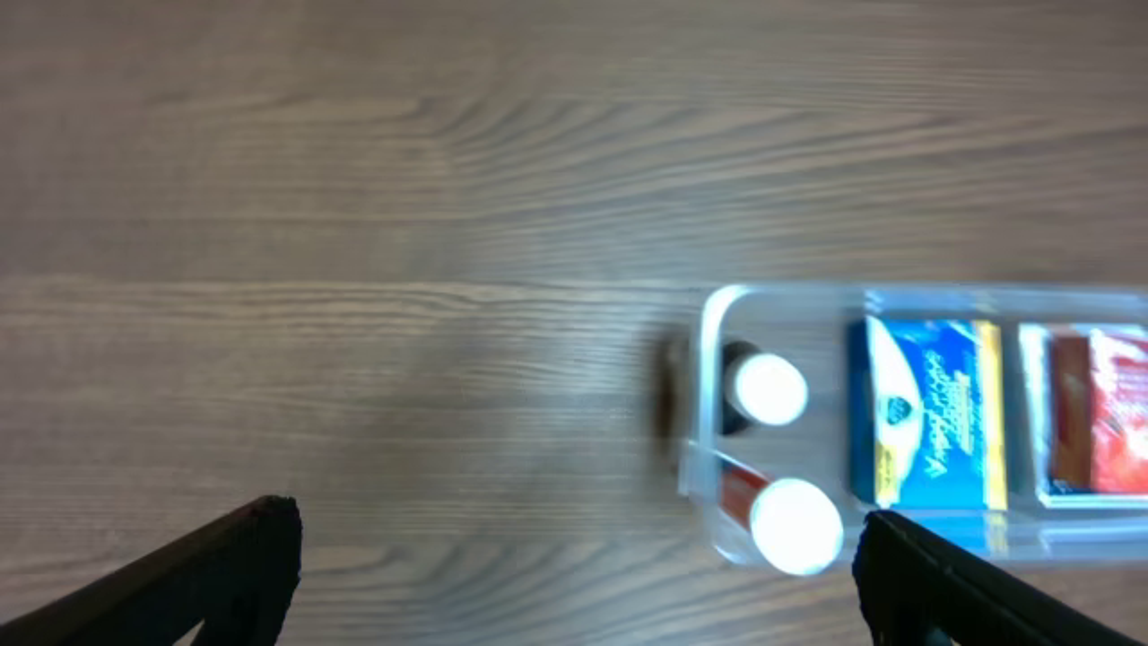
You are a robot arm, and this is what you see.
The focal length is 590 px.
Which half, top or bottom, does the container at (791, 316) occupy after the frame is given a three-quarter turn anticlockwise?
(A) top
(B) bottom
(B) bottom

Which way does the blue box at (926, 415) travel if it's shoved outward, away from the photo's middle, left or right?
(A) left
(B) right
(B) right

